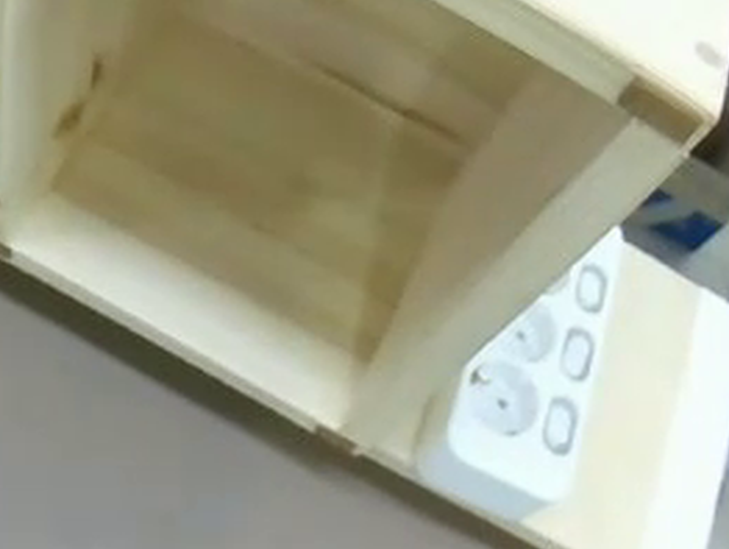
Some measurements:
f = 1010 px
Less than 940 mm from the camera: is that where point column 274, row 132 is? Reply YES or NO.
YES.
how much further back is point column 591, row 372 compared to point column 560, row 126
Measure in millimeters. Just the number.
178
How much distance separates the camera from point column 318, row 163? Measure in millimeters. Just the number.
534
